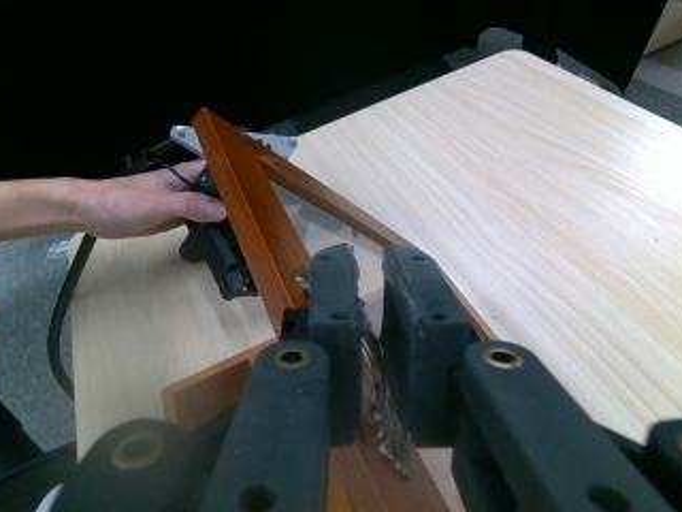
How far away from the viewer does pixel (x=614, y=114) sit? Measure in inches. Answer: 19.0in
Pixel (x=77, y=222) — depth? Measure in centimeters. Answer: 36.2cm
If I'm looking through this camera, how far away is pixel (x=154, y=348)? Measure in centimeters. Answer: 38.4cm
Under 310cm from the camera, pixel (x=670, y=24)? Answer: Yep
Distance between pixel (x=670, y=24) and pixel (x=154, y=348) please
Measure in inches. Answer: 80.1in
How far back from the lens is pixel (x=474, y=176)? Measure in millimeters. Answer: 459mm
